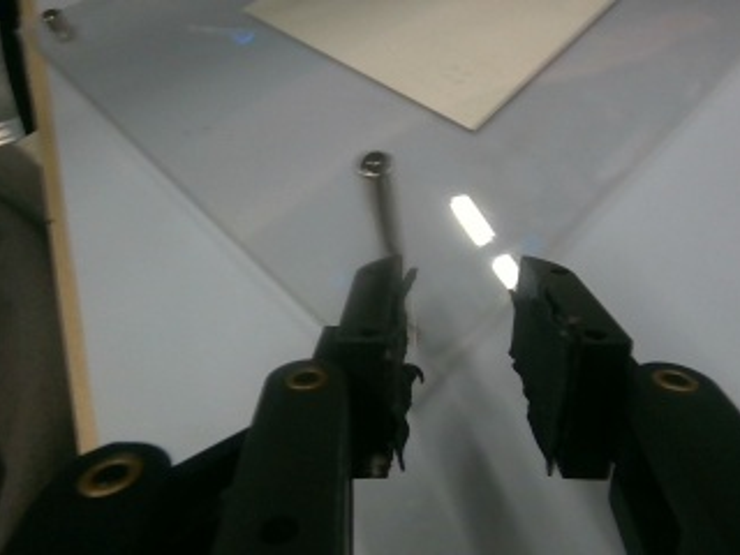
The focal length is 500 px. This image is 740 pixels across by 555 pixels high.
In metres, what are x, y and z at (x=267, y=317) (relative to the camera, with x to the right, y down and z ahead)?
(-0.030, 0.012, 0.154)

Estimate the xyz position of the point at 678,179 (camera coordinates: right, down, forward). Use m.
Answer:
(0.105, -0.034, 0.163)

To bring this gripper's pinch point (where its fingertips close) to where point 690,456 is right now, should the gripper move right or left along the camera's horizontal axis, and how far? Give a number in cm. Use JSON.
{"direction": "right", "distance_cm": 1.8}

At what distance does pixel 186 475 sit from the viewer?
0.207 feet

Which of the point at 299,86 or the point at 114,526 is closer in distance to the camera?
the point at 114,526

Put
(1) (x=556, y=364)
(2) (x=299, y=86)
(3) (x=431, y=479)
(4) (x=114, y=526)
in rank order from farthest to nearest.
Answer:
(2) (x=299, y=86) → (3) (x=431, y=479) → (1) (x=556, y=364) → (4) (x=114, y=526)

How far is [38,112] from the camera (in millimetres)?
217

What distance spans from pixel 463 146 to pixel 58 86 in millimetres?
176

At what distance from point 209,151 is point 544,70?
13.6 cm

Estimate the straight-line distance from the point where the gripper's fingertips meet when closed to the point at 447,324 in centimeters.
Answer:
3.5

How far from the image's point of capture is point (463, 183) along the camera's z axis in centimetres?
17.2

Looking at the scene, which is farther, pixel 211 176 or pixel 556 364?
pixel 211 176

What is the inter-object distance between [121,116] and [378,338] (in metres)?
0.18

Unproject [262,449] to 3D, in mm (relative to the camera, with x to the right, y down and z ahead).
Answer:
(-12, 20, 59)

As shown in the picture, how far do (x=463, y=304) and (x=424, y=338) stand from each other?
1.6 centimetres

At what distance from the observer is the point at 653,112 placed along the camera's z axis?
18.0 centimetres

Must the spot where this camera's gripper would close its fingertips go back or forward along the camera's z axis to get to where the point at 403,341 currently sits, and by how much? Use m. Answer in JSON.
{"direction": "back", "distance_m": 0.025}

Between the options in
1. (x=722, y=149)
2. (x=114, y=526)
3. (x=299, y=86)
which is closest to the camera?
(x=114, y=526)

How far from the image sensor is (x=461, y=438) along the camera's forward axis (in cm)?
12.9

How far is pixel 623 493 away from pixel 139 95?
224 mm

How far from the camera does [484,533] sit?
0.12 meters

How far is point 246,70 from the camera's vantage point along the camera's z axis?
217 mm

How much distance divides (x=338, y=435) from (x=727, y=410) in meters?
0.05

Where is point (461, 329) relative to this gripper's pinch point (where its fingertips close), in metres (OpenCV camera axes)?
(0.009, 0.009, 0.033)

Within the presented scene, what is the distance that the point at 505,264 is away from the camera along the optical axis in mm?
154

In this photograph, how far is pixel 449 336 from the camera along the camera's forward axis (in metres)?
0.14
